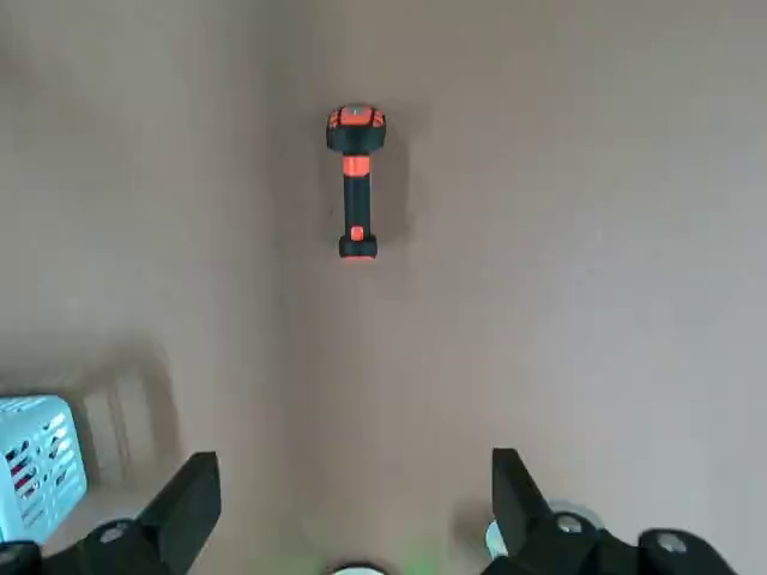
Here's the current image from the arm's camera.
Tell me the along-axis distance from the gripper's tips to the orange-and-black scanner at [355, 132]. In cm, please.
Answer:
The orange-and-black scanner at [355, 132] is 39.4 centimetres ahead.
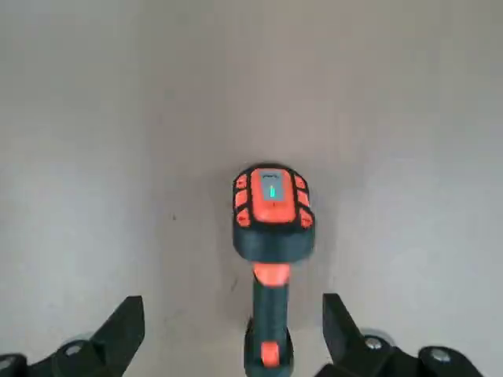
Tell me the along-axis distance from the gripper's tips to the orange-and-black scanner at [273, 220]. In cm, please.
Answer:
The orange-and-black scanner at [273, 220] is 9.2 centimetres ahead.
